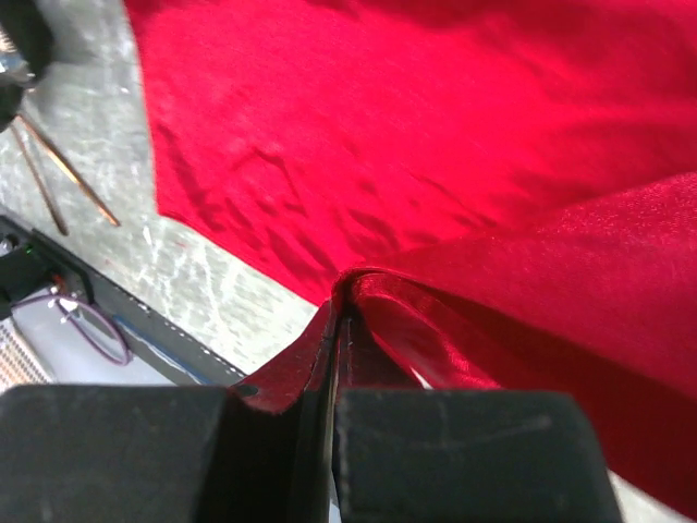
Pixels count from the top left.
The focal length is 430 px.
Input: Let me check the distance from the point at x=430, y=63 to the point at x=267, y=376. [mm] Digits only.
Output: 156
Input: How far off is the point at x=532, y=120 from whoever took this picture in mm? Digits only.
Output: 177
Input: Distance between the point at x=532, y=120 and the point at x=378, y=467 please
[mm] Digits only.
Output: 179
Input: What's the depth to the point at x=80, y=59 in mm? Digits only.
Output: 326
